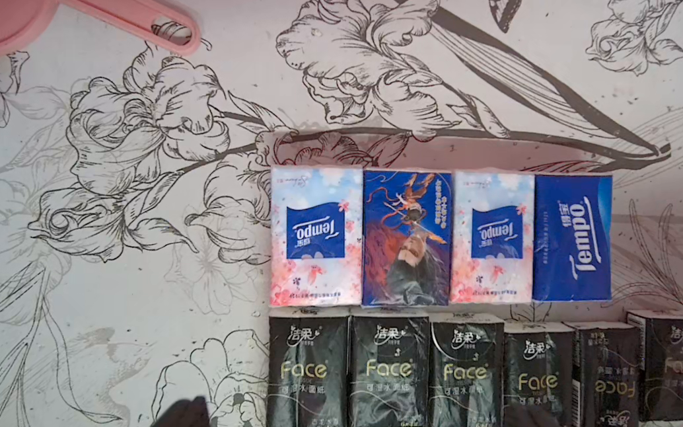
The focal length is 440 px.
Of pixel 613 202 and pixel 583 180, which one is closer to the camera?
pixel 583 180

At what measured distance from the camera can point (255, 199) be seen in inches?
10.85

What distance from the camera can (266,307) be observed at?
11.05 inches

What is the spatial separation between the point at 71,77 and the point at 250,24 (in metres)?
0.106

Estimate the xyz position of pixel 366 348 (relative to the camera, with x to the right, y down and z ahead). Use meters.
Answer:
(0.015, 0.072, 0.263)

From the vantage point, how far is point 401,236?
10.07 inches

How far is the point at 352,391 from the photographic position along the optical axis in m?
0.265

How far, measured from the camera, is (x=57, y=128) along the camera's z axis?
262mm

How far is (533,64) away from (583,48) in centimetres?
3.8

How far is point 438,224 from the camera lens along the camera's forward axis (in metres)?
0.256

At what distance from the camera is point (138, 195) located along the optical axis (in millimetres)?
269

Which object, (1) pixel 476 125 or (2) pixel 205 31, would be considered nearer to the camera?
(2) pixel 205 31

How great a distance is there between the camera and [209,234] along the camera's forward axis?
0.274m

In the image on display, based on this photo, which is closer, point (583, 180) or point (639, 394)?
point (583, 180)

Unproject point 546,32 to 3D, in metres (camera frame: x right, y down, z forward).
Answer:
(0.138, -0.115, 0.285)

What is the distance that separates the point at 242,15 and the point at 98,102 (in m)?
0.096

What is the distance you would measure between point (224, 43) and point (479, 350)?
0.760 feet

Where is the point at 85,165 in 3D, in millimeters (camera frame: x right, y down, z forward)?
(-148, -27, 265)

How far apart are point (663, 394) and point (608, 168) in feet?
0.458

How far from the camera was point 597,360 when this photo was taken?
0.920 feet

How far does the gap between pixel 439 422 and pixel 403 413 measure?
0.92 inches
